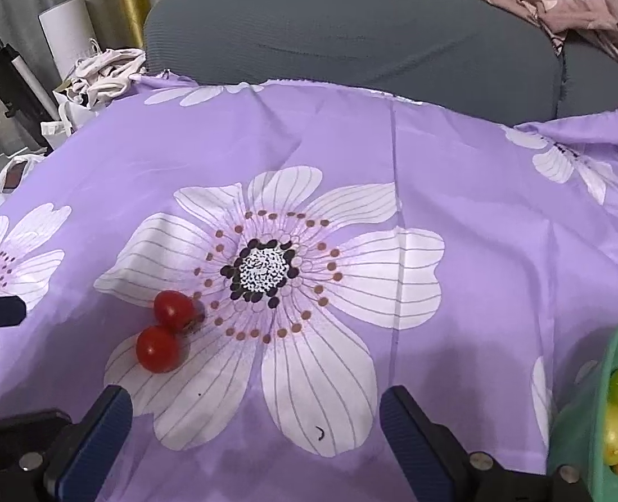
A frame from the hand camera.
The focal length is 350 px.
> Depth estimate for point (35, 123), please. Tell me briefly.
Its depth is about 96.6 cm.
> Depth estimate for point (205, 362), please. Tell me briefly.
Its depth is about 20.0 cm.
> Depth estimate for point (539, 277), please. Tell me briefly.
Its depth is about 24.1 cm.
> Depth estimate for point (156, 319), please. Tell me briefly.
Its depth is about 20.5 cm.
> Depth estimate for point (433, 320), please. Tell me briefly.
Its depth is about 20.1 cm.
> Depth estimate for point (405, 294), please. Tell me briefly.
Its depth is about 21.3 cm.
